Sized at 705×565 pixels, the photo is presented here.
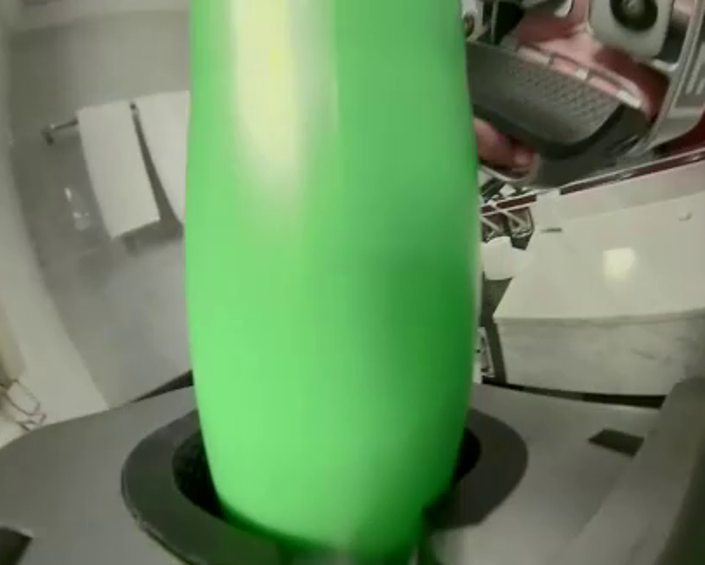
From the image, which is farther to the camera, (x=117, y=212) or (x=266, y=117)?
(x=117, y=212)

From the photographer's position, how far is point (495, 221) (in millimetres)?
994

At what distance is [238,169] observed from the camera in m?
0.040

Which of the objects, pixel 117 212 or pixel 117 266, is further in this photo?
pixel 117 266

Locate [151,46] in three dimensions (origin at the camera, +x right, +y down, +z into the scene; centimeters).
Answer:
(-65.6, -76.4, 49.2)

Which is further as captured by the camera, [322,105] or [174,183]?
[174,183]

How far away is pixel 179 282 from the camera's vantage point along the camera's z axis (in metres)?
0.628

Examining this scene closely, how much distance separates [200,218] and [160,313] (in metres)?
0.736

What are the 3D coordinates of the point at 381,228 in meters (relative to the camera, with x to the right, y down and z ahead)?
(0.005, -0.009, 0.043)

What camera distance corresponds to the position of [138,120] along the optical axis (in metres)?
0.465

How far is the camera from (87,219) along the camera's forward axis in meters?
0.460

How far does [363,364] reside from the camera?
0.047 m

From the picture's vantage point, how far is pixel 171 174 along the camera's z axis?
20.70 inches

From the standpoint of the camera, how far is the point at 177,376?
0.624 m

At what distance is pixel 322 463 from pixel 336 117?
2.64 inches

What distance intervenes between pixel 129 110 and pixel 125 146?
0.115 metres

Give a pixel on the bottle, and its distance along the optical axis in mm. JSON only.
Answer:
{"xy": [327, 233], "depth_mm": 41}

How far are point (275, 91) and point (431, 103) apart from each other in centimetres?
3.0
